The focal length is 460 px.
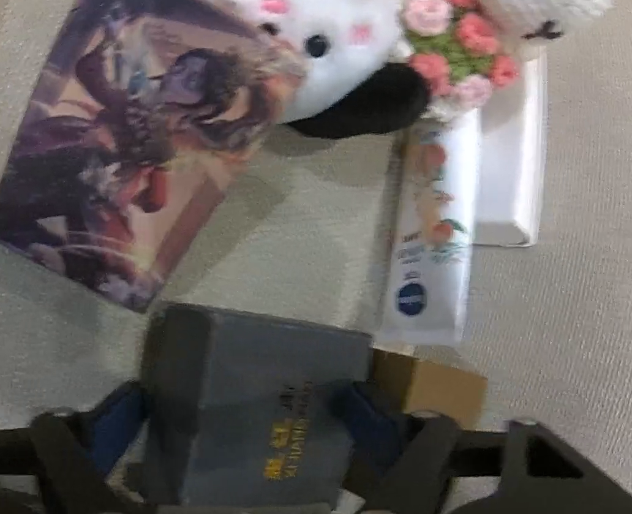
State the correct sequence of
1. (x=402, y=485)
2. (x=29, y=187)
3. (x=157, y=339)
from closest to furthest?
(x=402, y=485) < (x=29, y=187) < (x=157, y=339)

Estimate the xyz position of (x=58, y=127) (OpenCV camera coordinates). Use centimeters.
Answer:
(-6.5, -3.5, 10.1)

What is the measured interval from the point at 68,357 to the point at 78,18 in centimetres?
11.4

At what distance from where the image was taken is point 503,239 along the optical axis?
7.69 inches

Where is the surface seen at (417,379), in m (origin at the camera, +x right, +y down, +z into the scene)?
(0.037, 0.043, 0.156)

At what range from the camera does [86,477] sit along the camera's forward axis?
0.202ft

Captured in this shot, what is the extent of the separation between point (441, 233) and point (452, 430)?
4.18 inches

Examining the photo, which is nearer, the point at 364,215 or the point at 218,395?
the point at 218,395

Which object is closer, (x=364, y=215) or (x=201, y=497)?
(x=201, y=497)

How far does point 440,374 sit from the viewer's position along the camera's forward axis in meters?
0.161

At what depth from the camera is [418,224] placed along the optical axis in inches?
7.57

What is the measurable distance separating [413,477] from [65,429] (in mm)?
68

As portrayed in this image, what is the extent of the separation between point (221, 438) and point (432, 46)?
0.479 ft

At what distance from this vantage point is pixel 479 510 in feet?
0.188

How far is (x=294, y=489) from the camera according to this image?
0.432 ft

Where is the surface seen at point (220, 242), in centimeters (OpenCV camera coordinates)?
(-3.6, -0.5, 16.9)

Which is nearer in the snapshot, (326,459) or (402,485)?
(402,485)

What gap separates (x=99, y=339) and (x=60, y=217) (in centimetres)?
5.6

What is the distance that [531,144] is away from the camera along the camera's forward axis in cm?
18.3

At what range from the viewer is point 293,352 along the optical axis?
13.6cm

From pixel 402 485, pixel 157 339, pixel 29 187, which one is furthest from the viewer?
pixel 157 339

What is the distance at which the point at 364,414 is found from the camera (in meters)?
0.122

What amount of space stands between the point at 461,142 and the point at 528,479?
0.150m
